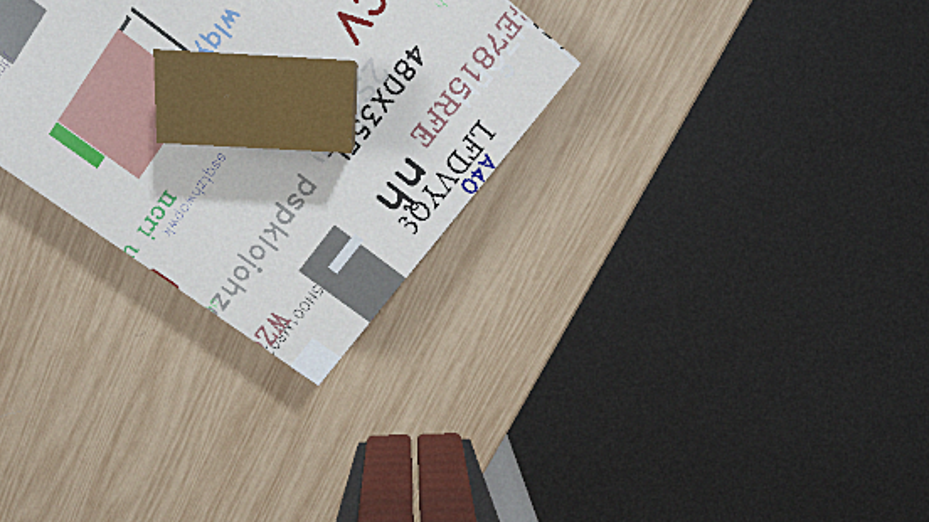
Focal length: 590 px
Question: Which way to the block seen at (254, 101) from the tool tip, left or right?
Answer: left

Question: Is the gripper more to the left than the spot at (658, 159) is?
Answer: Yes

Question: the move, not forward, that aims the claw at the spot at (541, 253), in centimeters? Digits only. Positive means right and up.
Answer: (+5.6, +1.0)

Question: To aim the TCP right at the block seen at (254, 101), is that up or down in the image?
Answer: up

